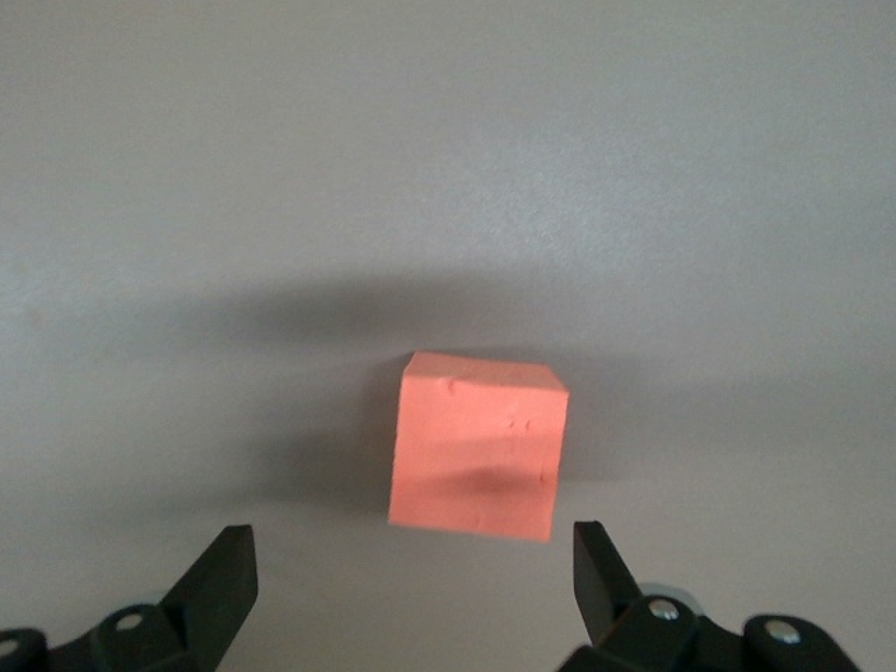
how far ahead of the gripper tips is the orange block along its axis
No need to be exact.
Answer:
0.04 meters
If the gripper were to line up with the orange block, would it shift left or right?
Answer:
right
